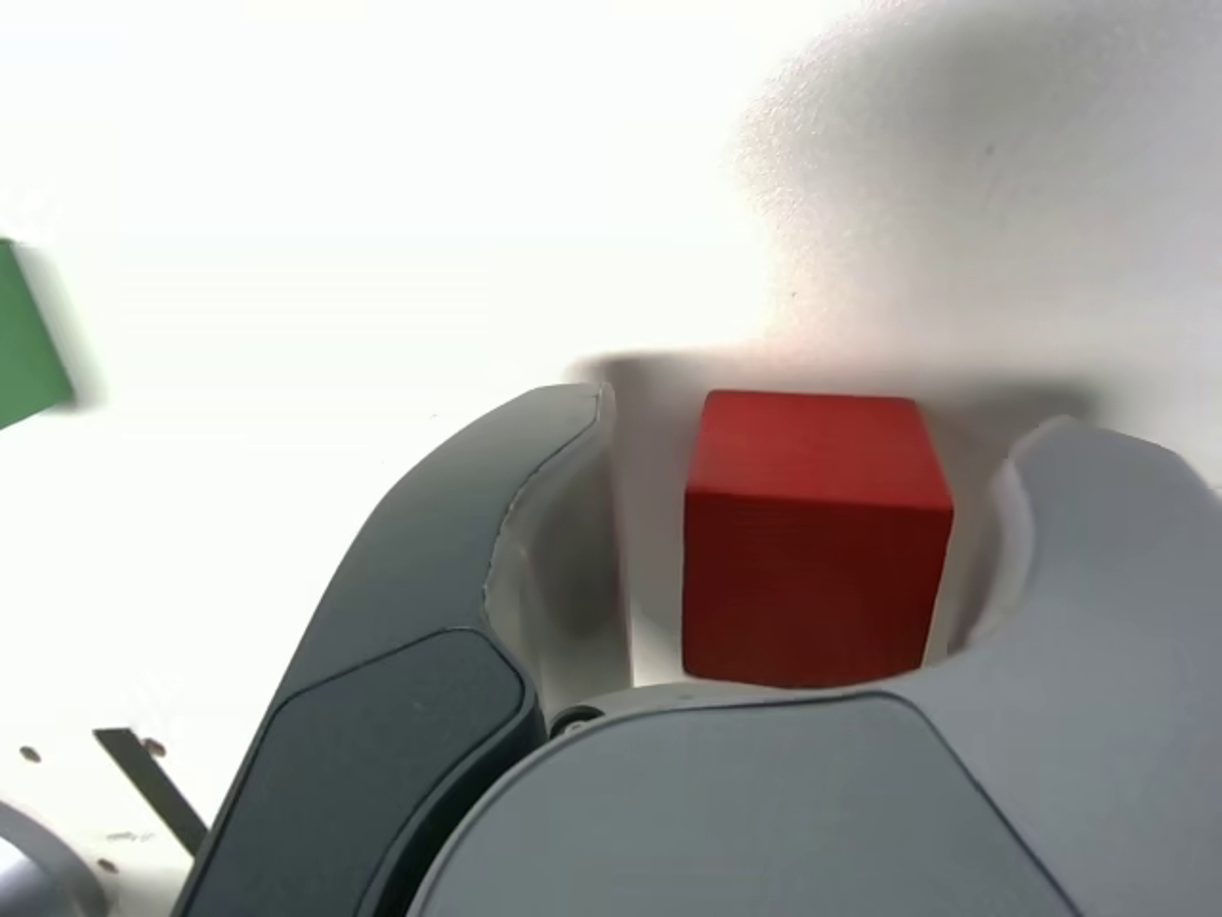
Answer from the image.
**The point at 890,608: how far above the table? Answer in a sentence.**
It's 1.7 inches up.

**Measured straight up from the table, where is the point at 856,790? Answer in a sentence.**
It's 4.0 inches up.

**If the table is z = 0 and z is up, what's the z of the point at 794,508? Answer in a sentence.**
Its height is 1.7 inches.

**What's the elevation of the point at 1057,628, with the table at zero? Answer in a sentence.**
It's 3.3 inches up.

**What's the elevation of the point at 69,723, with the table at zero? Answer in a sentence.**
Its height is 0.0 inches.

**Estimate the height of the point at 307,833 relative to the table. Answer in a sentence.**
Its height is 4.3 inches.

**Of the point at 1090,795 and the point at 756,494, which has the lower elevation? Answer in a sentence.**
It's the point at 756,494.

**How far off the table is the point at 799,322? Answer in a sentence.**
Its height is 0.0 inches.

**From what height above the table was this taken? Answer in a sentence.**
It's 5.5 inches up.

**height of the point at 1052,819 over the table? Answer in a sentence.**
It's 4.0 inches up.

